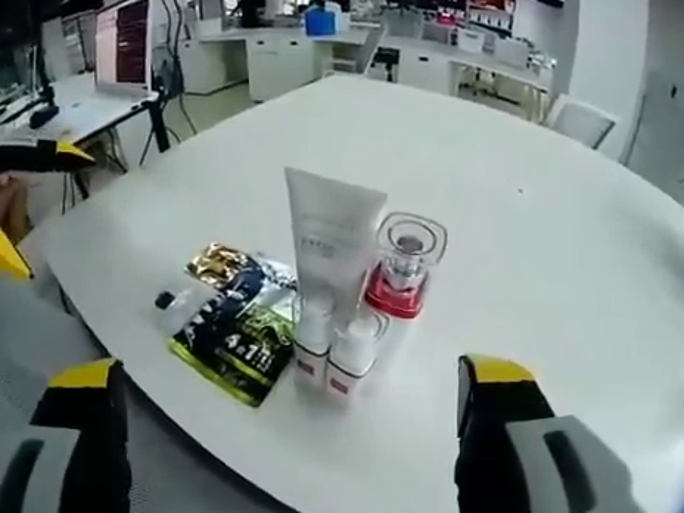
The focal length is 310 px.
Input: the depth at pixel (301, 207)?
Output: 17.9cm
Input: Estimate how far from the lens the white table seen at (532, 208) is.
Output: 48.6cm
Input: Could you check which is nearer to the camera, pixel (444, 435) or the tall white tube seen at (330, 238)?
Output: the tall white tube seen at (330, 238)
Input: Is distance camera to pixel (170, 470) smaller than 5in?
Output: no
